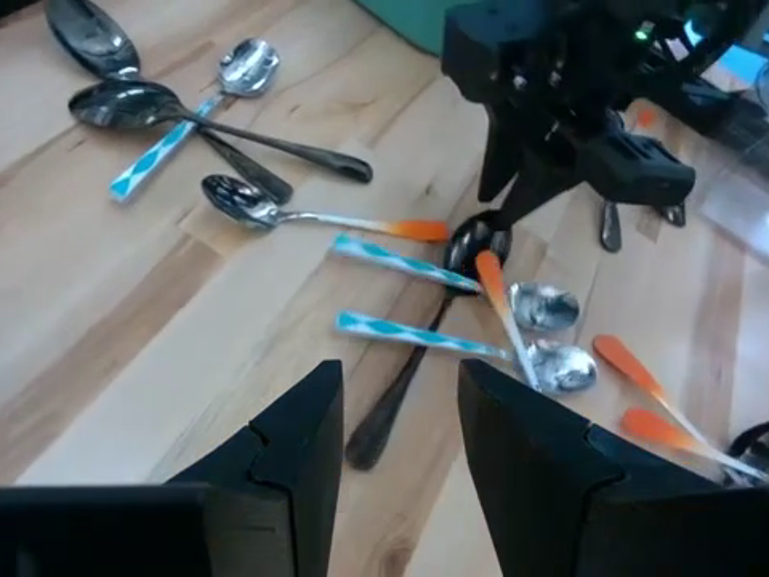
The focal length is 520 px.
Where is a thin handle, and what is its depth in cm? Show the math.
Position in the image: (247, 167)
Endpoints: (200, 134), (290, 198)
Size in the image = √((290 - 200)² + (198 - 134)²) = 110 px
Actual size ≈ 7.5 cm
Depth = focal length × actual size / size in the image = 520 × 7.5 / 110 = 35.5 cm
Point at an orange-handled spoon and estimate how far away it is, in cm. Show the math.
Position in the image: (611, 350)
Endpoints: (597, 335), (704, 443)
Size in the image = √((704 - 597)² + (443 - 335)²) = 152 px
Actual size ≈ 10.3 cm
Depth = focal length × actual size / size in the image = 520 × 10.3 / 152 = 35.2 cm
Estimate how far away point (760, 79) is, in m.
0.46
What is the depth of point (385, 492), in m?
0.28
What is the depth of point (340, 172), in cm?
37.5
